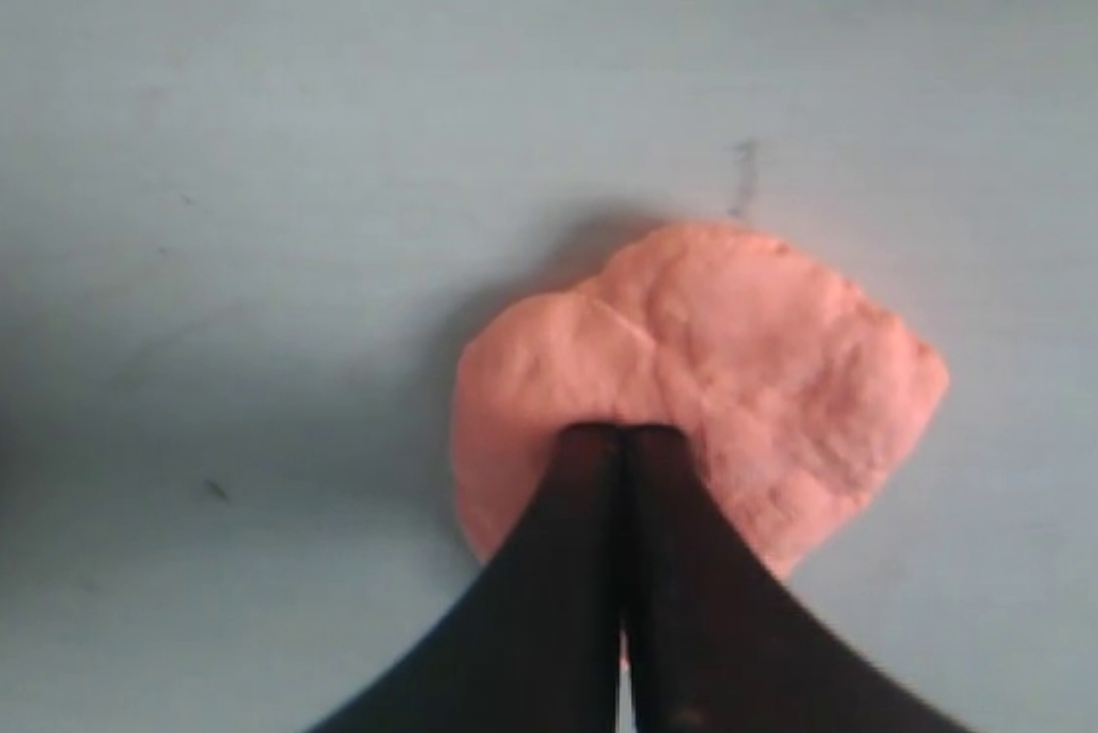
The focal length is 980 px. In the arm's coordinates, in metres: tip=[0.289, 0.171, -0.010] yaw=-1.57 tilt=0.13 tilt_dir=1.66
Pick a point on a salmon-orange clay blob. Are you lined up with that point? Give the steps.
Salmon-orange clay blob: at (709, 330)
Going straight down, the gripper lands at: (632, 459)
Error right in the picture ≈ 0.009 m
Error up in the picture ≈ 0.023 m
Picture right, in the arm's axes = (cos(yaw), sin(yaw)) = (cos(-1.57), sin(-1.57)) = (0.001, -1.000)
Picture up, in the arm's axes = (-sin(yaw), cos(yaw)) = (1.000, 0.001)
Move = error right * picture right + error up * picture up = 0.009 * (0.001, -1.000) + 0.023 * (1.000, 0.001) = (0.023, -0.009) m
Target = tip + move = (0.289, 0.171) + (0.023, -0.009) = (0.312, 0.162) m
Length of the move = sqrt(0.023^2 + (-0.009)^2) = 0.025 m
Lined up (within 0.02 m)? 0.025 >= 0.02, so no
